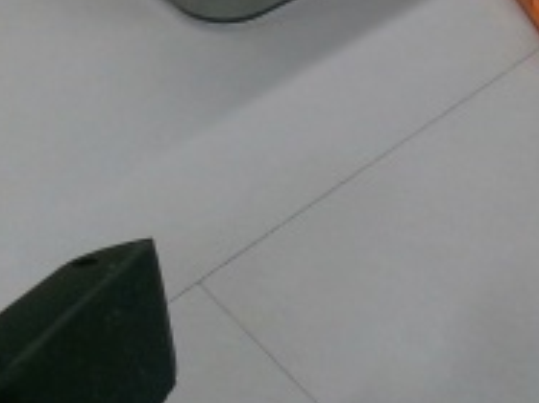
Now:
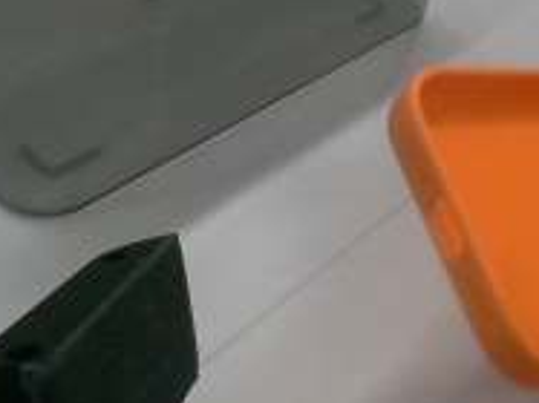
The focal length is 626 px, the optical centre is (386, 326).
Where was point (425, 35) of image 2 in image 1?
out of view
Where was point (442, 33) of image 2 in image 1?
out of view
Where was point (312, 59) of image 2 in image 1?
out of view
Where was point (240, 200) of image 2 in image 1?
[414, 11]
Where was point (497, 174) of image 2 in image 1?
out of view
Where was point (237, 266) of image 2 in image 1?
[415, 68]
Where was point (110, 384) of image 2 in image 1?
on the gripper
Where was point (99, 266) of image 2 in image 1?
on the gripper
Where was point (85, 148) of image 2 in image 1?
out of view
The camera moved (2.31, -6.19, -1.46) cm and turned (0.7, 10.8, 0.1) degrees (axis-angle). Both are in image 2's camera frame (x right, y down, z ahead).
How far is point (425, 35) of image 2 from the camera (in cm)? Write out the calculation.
Match in image 1: out of view, so can't triangulate
Estimated depth ≈ 31.0 cm
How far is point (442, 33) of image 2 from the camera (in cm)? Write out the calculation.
Match in image 1: out of view, so can't triangulate
Estimated depth ≈ 31.6 cm
